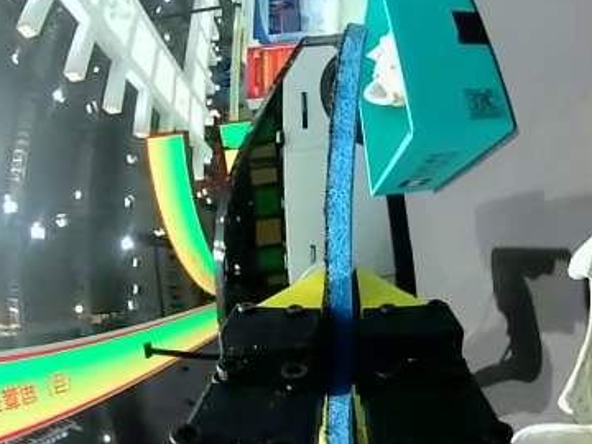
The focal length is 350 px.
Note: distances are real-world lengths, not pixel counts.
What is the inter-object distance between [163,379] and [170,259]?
8.815ft

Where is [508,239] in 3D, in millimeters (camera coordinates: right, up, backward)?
(287, -37, -415)

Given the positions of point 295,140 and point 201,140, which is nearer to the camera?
point 295,140

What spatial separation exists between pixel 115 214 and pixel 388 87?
6.794m

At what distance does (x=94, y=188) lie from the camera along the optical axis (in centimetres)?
575.0

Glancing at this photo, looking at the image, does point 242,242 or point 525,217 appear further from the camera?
point 242,242

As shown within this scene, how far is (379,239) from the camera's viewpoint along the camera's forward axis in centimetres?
261.1

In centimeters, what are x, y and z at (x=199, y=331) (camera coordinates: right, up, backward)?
(-217.9, -253.2, -745.2)

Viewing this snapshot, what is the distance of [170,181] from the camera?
672.5 centimetres

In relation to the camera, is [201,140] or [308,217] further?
[201,140]

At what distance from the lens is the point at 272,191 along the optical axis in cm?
280.7

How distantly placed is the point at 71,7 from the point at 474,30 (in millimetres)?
7000

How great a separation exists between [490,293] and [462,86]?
1.072ft

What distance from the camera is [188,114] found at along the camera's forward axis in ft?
24.137

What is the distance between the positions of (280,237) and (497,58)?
8.226ft

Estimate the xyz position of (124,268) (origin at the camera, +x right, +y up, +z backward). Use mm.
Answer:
(-3445, -1086, -6417)

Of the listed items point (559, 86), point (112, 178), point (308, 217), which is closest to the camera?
point (559, 86)

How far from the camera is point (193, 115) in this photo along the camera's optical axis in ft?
24.172

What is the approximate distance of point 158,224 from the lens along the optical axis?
7124 mm

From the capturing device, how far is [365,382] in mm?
80

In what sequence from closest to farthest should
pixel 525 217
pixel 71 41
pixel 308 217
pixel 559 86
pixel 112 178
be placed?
pixel 559 86
pixel 525 217
pixel 308 217
pixel 71 41
pixel 112 178

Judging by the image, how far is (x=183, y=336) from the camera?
283.45 inches

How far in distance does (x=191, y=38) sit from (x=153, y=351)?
6931mm
